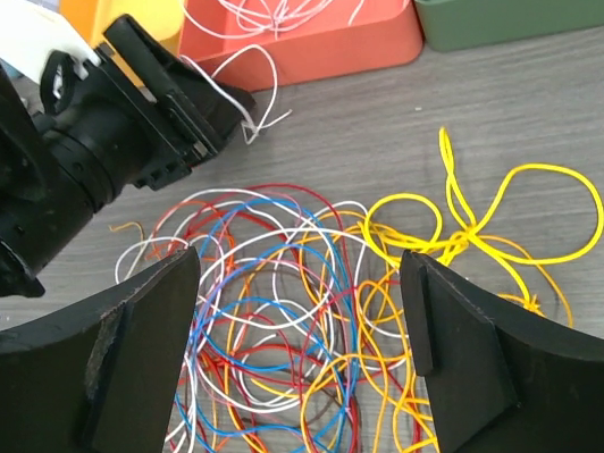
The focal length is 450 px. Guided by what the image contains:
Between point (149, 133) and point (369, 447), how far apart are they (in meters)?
0.241

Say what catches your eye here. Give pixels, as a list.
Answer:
- yellow cable (488, 224)

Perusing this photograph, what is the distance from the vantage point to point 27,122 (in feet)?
0.652

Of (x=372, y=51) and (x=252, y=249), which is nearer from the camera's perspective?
(x=372, y=51)

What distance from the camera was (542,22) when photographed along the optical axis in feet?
0.906

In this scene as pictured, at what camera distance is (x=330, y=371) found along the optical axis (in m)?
0.300

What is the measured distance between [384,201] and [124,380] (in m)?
0.230

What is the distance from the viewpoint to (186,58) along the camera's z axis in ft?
1.144

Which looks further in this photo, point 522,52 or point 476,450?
point 522,52

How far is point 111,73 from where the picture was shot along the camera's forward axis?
253 millimetres

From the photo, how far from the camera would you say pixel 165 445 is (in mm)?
344

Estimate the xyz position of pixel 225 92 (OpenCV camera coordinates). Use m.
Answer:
(-0.057, -0.100, 0.330)

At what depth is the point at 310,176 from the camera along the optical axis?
34.3 centimetres

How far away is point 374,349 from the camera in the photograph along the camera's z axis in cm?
29.1

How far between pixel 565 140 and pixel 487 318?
0.237 metres

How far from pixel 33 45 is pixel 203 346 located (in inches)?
8.99

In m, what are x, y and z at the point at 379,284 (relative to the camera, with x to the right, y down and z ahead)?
(0.050, 0.037, 0.289)
